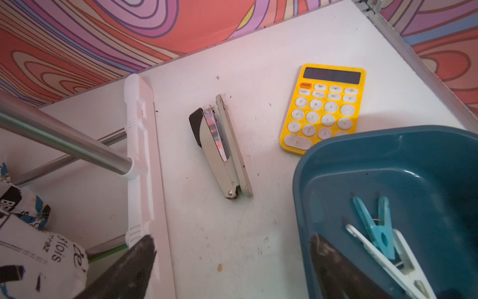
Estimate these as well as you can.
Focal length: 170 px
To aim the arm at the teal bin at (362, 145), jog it 13.0 cm to the right and 1.6 cm up.
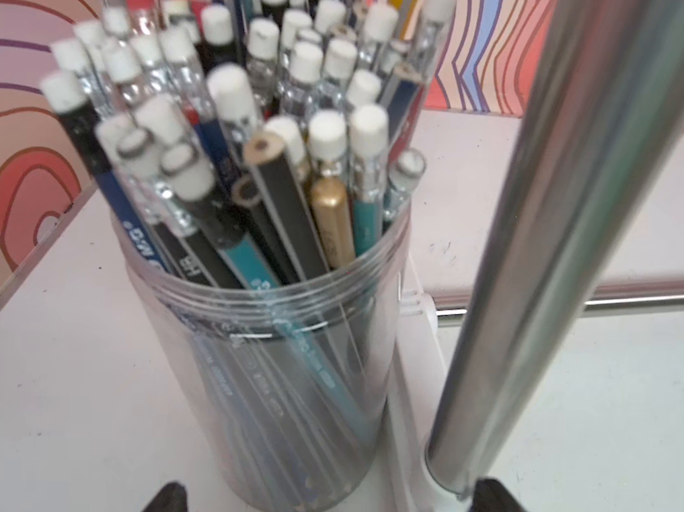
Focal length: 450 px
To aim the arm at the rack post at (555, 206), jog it 3.8 cm to the right and 6.1 cm up.
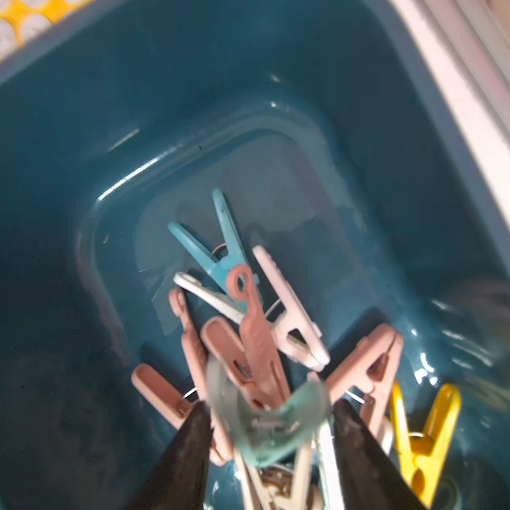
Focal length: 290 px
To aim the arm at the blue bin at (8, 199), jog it 10.2 cm to the left and 5.6 cm up.
